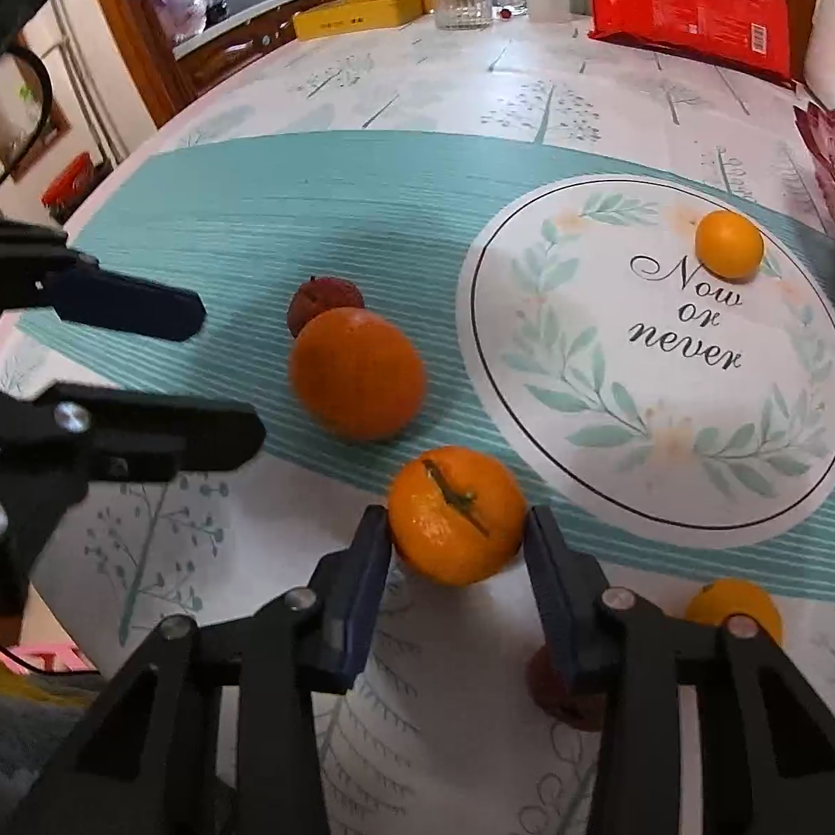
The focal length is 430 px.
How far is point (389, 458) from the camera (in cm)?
14.9
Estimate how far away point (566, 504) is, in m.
0.137
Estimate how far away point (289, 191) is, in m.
0.232
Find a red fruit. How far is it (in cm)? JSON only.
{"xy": [324, 294], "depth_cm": 15.3}
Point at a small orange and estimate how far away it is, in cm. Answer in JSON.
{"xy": [457, 506], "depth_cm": 10.6}
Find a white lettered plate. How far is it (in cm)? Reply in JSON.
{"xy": [687, 405], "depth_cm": 14.8}
